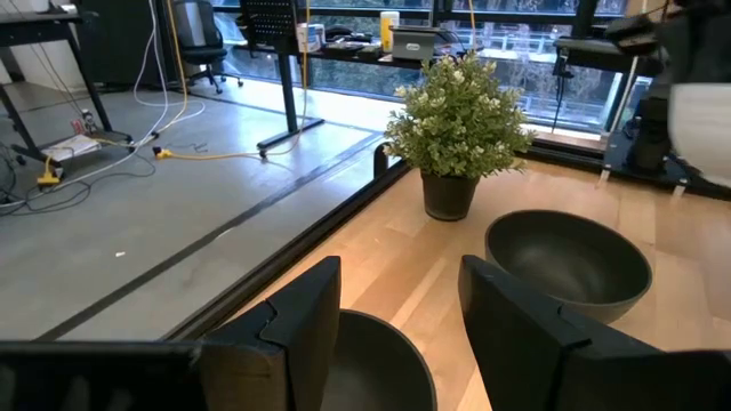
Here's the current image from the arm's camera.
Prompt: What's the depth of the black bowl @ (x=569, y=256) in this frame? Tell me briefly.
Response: Maybe 0.431 m.

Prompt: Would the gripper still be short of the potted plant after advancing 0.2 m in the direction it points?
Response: Yes.

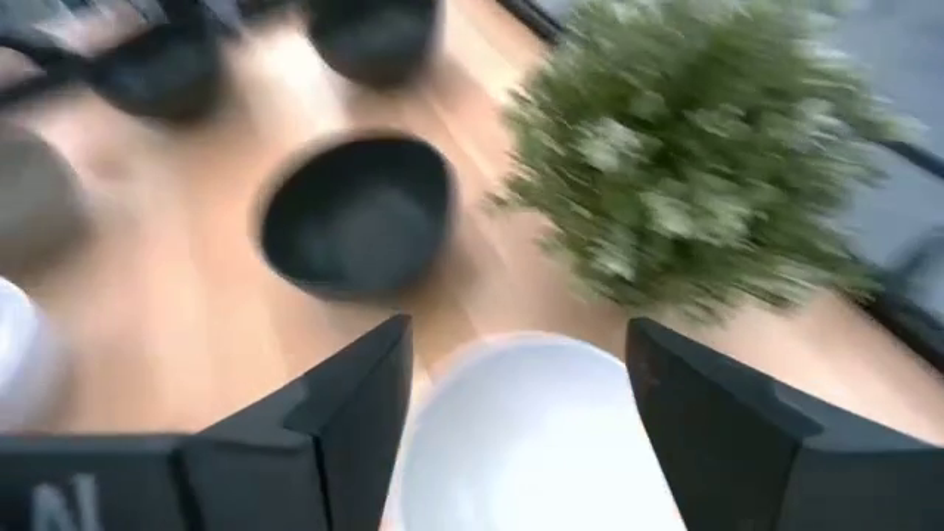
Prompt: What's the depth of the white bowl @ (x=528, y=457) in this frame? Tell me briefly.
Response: Maybe 0.300 m.

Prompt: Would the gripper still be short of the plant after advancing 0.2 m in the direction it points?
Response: No.

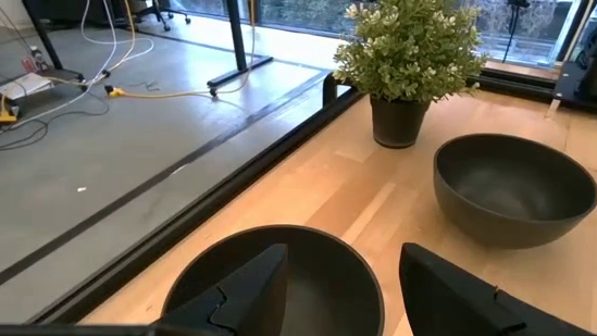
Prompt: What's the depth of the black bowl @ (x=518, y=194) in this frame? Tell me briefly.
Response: Maybe 0.413 m.

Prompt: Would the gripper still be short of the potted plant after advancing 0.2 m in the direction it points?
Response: Yes.

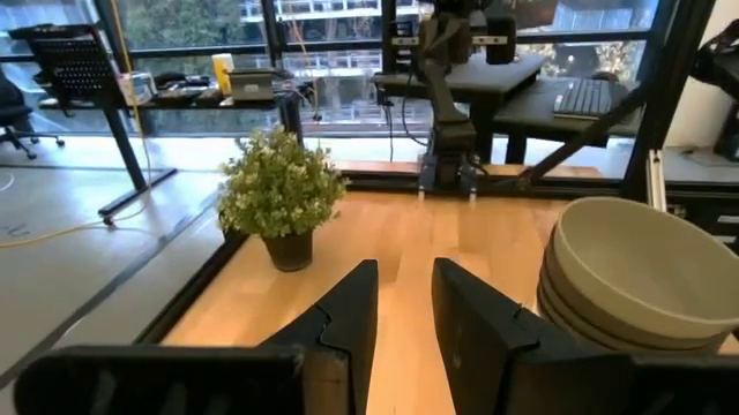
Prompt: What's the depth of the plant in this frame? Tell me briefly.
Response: Maybe 0.510 m.

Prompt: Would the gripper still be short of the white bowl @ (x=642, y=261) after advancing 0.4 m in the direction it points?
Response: No.

